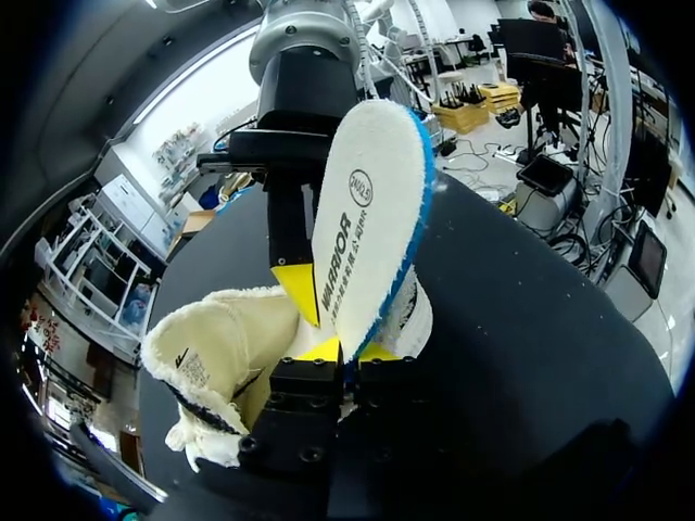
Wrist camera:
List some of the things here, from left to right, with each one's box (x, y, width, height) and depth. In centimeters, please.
- cardboard box: [167, 211, 49, 47]; 121.2 cm
- yellow wooden crate: [432, 102, 58, 32]; 160.0 cm
- yellow wooden crate: [479, 82, 41, 32]; 157.7 cm

